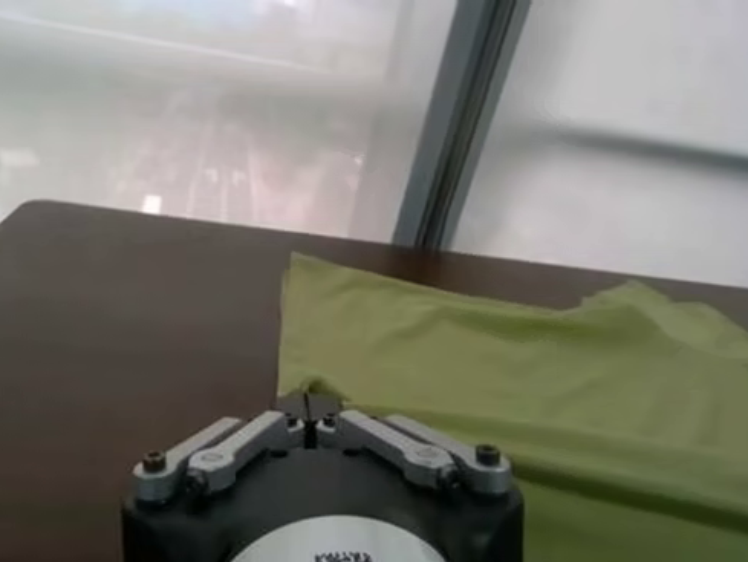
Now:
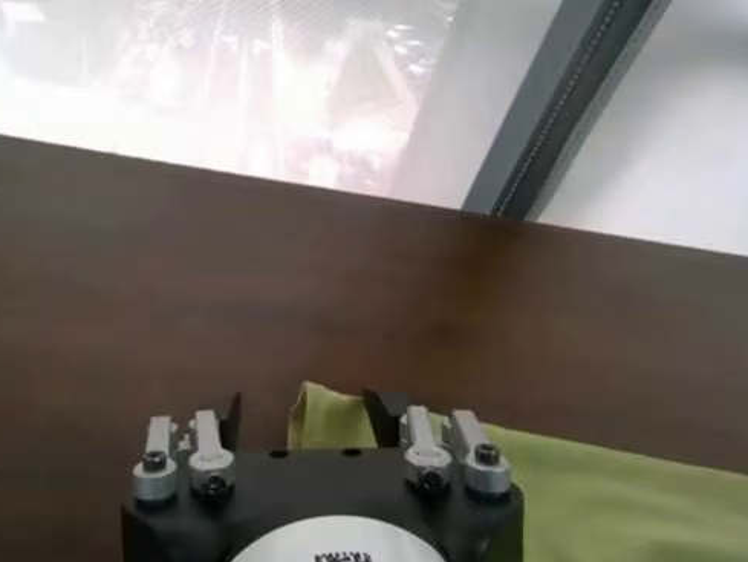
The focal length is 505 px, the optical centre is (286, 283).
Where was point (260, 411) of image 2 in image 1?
[238, 321]
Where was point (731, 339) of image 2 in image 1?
[541, 299]
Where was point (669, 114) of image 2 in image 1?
[515, 179]
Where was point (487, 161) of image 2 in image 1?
[397, 217]
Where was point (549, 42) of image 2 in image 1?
[423, 136]
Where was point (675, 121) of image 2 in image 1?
[520, 183]
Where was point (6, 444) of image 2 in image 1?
[102, 329]
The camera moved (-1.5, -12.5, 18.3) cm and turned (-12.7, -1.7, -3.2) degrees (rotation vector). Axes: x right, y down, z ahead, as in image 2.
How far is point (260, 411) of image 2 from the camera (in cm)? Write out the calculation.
Match in image 1: (238, 321)
Lens distortion: small
With the camera's turn undone = (238, 321) rotated by (12.7, 1.7, 3.2) degrees = (254, 206)
Disparity in y = 206 − 411 = -205 px
Pixels from centre = 206 − 283 = -77 px
Depth = (focal length × move down − pixels from centre × move ahead) / disparity = (505 × (-12.5) − (-77) × 18.3) / (-205) = (-6312.5 − (-1409.1)) / (-205) = -4903.4 / (-205) = 23.9 cm
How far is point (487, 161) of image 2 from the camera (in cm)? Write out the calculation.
Match in image 1: (397, 217)
Lens distortion: small
With the camera's turn undone = (397, 217) rotated by (12.7, 1.7, 3.2) degrees = (426, 104)
Disparity in x = 426 − 487 = -61 px
Pixels from centre = 426 − 286 = 140 px
Depth = (focal length × move right − pixels from centre × move ahead) / disparity = (505 × (-1.5) − 140 × 18.3) / (-61) = (-757.5 − 2562) / (-61) = -3319.5 / (-61) = 54.4 cm
